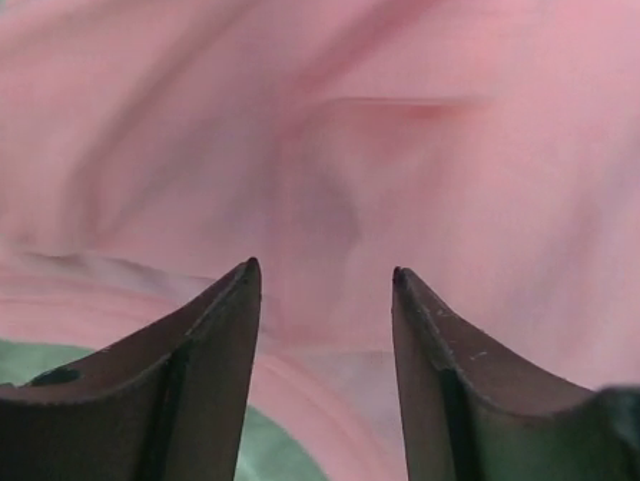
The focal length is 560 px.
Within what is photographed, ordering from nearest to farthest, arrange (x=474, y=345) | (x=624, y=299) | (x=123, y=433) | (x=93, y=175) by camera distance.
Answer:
(x=123, y=433), (x=474, y=345), (x=93, y=175), (x=624, y=299)

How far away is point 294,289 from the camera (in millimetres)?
190

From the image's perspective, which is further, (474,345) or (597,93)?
(597,93)

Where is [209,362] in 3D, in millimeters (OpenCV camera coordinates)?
(-19, 22, 101)

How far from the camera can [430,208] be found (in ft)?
0.615

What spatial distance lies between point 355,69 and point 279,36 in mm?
25

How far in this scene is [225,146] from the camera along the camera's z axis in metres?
0.171

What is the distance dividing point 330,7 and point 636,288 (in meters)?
0.154

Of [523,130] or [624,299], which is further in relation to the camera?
[624,299]

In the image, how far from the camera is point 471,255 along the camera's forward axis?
0.639 feet

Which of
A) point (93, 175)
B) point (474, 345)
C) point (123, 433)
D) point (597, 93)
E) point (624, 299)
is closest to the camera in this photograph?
point (123, 433)

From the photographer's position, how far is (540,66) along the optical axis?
177mm

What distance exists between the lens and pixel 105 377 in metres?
0.078

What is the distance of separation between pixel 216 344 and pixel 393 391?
4.61 inches

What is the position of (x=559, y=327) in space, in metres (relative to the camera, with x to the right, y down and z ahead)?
(0.091, 0.033, 0.209)

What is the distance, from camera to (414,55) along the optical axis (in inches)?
6.72

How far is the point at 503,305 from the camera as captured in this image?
203 mm

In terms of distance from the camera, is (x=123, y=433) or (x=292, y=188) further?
(x=292, y=188)

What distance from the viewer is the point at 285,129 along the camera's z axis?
173 millimetres

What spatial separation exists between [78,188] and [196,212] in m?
0.035

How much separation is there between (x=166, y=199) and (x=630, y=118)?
158 millimetres

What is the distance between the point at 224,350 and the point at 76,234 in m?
0.080

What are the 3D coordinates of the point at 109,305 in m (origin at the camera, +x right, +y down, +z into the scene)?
(-0.067, 0.021, 0.184)
